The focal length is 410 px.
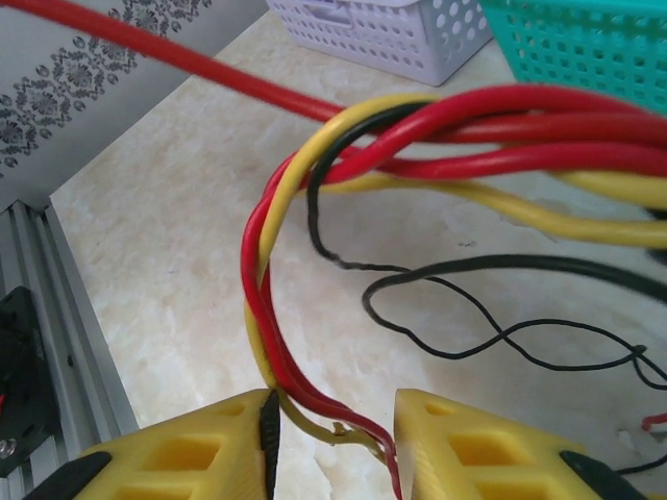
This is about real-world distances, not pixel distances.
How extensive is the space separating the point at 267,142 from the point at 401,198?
17.3 cm

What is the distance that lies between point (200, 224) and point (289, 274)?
0.123 metres

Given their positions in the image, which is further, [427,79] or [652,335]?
[427,79]

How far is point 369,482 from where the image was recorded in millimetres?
204

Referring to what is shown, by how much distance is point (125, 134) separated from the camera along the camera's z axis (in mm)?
552

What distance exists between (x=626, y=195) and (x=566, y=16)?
0.657ft

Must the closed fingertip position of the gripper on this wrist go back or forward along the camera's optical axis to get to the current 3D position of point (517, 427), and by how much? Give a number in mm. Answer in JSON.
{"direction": "back", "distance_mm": 22}

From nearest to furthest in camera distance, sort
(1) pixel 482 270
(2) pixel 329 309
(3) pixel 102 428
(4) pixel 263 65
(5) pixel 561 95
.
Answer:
(5) pixel 561 95 → (1) pixel 482 270 → (2) pixel 329 309 → (3) pixel 102 428 → (4) pixel 263 65

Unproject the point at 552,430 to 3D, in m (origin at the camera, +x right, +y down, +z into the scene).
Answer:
(0.100, 0.081, 0.186)

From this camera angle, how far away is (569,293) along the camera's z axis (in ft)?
0.709

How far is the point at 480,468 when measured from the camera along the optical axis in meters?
0.060

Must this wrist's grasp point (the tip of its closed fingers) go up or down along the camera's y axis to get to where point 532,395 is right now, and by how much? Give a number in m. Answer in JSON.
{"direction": "down", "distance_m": 0.033}

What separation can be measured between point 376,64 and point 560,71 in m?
0.183

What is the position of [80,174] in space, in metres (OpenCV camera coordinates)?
(-0.336, -0.106, 0.540)

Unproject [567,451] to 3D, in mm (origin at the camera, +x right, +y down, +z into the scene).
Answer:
(37, 31, 64)

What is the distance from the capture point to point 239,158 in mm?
409

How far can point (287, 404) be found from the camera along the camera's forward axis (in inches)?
3.90

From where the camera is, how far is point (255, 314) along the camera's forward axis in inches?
3.39

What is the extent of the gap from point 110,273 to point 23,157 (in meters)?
0.308

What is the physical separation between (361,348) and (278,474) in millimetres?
83

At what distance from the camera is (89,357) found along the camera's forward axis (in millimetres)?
350

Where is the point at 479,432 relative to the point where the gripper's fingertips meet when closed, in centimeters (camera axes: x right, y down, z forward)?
(2.5, -0.4, -2.3)

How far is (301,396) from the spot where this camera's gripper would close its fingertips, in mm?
10

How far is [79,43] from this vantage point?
533 mm

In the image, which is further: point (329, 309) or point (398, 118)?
point (329, 309)

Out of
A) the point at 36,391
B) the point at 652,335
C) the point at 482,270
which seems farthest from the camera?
the point at 36,391
